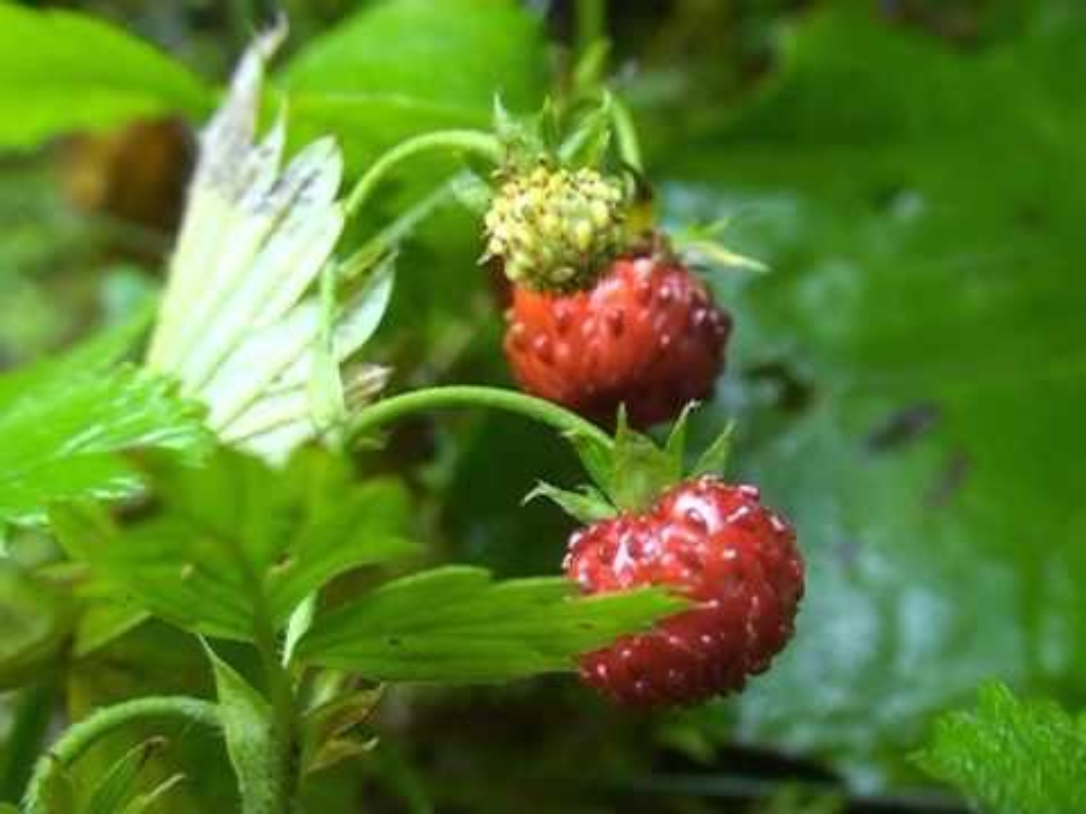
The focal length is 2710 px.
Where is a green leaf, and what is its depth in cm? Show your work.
Pixel: (476, 629)
Edges: (299, 643), (679, 607)
Size in the image = √((679 - 299)² + (643 - 607)²) = 382 px
True size ≈ 1.9 cm
Distance = focal length · true size / size in the image = 2710 · 1.9 / 382 = 13.5 cm
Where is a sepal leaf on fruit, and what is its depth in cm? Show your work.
Pixel: (634, 469)
Edges: (526, 500), (731, 435)
Size in the image = √((731 - 526)² + (500 - 435)²) = 215 px
True size ≈ 1.2 cm
Distance = focal length · true size / size in the image = 2710 · 1.2 / 215 = 15.1 cm
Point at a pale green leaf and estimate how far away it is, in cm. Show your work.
Pixel: (265, 283)
Edges: (252, 48), (279, 460)
Size in the image = √((279 - 252)² + (460 - 48)²) = 413 px
True size ≈ 2.5 cm
Distance = focal length · true size / size in the image = 2710 · 2.5 / 413 = 16.4 cm
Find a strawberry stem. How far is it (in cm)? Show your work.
Pixel: (478, 401)
Edges: (363, 410), (609, 437)
Size in the image = √((609 - 363)² + (437 - 410)²) = 247 px
True size ≈ 1.3 cm
Distance = focal length · true size / size in the image = 2710 · 1.3 / 247 = 14.3 cm
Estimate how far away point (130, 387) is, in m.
0.160
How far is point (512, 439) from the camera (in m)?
0.209
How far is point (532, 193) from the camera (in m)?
0.146
